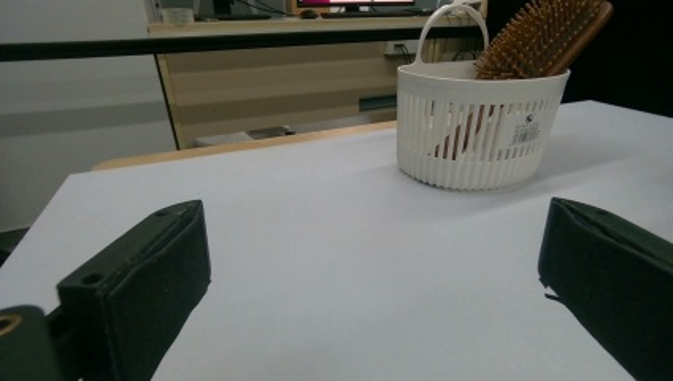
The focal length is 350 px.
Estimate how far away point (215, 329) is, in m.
0.187
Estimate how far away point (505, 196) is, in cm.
31.3
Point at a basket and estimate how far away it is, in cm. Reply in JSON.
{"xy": [475, 123], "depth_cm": 28.5}
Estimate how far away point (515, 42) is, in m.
0.337
